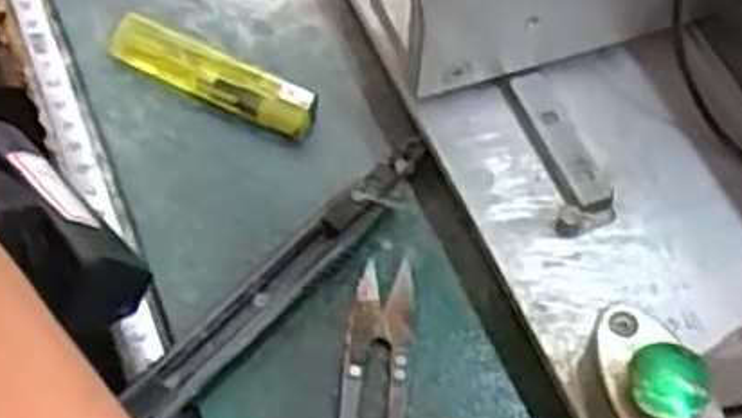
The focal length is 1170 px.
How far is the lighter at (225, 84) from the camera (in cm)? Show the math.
Edge pixels: (114, 31), (313, 124)
True size ≈ 7.9 cm
Apparent size = sqrt((313 - 114)^2 + (124 - 31)^2) = 220 px
Depth = focal length * true size / apparent size = 1170 * 7.9 / 220 = 42.0 cm
